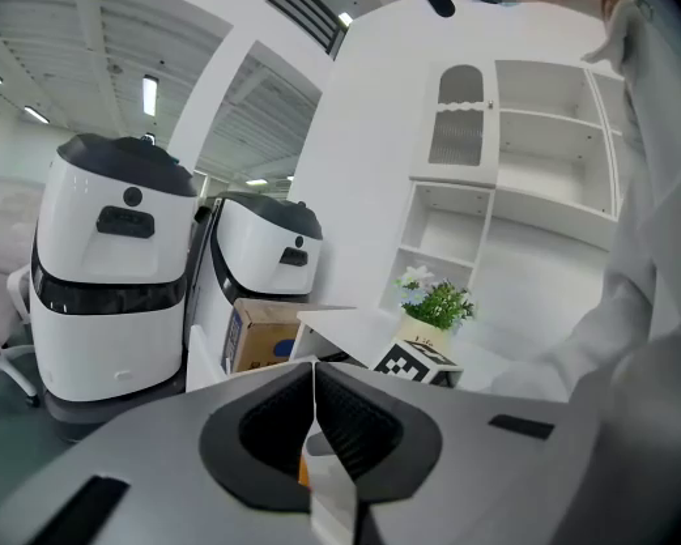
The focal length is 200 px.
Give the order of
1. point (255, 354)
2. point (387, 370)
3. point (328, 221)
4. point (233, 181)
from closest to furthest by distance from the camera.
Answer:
point (387, 370)
point (255, 354)
point (328, 221)
point (233, 181)

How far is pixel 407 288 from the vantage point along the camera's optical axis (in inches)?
16.00

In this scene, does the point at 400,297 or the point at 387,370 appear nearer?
the point at 387,370

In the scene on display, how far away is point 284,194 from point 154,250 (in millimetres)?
4415

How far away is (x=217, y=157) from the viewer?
13.021 feet

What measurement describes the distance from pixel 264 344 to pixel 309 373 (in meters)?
0.490

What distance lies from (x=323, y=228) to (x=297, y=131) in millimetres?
2308

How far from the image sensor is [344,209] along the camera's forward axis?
45.24 inches

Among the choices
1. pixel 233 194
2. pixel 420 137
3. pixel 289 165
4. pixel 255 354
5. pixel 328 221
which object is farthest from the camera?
pixel 289 165

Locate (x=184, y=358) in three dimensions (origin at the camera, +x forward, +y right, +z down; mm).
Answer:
(723, -724, 422)

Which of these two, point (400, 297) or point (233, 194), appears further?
point (233, 194)

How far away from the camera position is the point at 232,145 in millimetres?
3283

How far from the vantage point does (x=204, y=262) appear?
2.454 feet

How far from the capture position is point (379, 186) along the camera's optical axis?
101.7 centimetres

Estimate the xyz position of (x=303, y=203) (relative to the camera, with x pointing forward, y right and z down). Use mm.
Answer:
(869, -165, -323)

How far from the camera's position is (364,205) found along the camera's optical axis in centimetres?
106.7

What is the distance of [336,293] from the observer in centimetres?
111.5

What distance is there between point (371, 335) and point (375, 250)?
61.4 cm

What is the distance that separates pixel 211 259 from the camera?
73.2 cm

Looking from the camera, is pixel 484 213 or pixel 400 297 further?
pixel 484 213

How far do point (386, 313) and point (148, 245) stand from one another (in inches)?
31.97

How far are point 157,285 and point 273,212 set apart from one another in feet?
1.649

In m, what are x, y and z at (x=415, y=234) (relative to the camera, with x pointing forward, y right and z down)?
(0.781, 0.304, -0.152)
